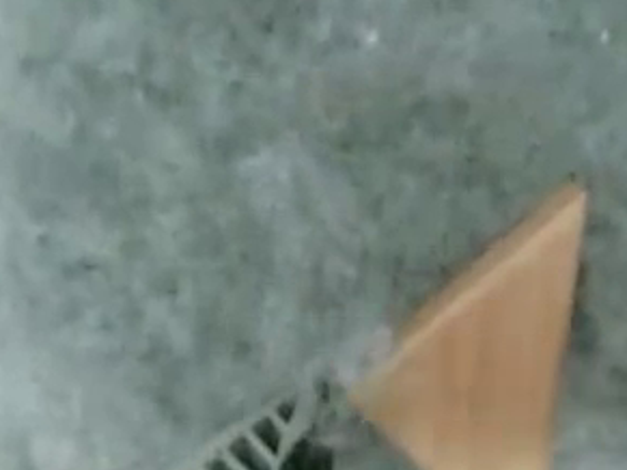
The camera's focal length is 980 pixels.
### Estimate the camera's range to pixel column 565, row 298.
107 mm

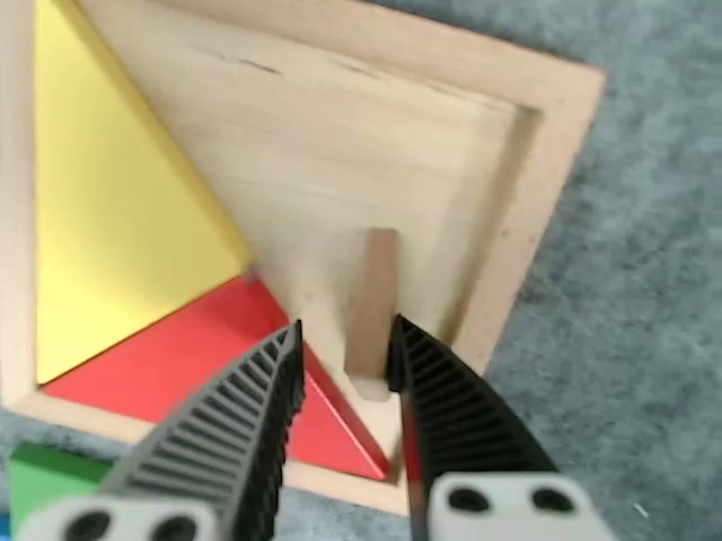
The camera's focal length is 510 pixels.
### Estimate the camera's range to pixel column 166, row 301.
118 mm

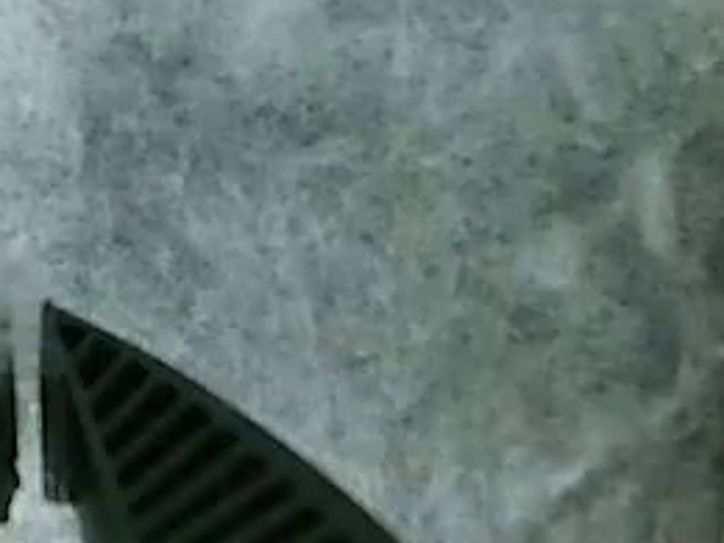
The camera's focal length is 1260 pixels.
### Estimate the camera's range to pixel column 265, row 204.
133 mm

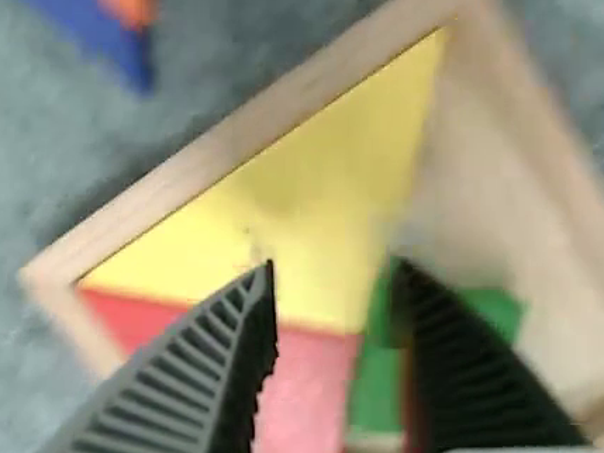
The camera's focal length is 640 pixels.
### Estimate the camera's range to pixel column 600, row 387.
148 mm

